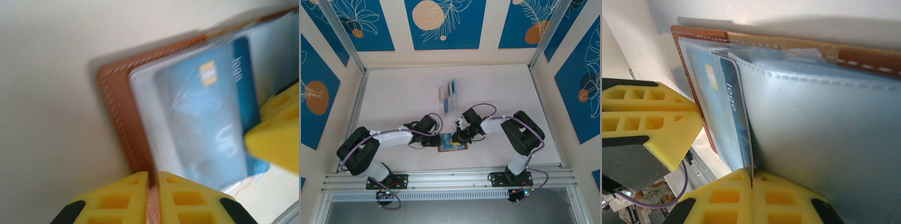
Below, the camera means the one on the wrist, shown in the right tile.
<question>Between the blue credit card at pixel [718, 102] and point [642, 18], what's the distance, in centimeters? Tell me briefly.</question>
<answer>13.7cm or so.</answer>
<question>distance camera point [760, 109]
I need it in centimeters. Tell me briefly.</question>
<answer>The camera is 6.3cm from point [760, 109].</answer>
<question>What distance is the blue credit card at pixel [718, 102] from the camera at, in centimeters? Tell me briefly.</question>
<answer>I'd say 9.0cm.</answer>
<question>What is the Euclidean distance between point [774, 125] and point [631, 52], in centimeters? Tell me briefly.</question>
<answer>Just about 38.4cm.</answer>
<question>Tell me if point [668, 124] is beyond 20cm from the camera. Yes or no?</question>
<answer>no</answer>
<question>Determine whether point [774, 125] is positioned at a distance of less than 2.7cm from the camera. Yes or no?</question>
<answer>no</answer>
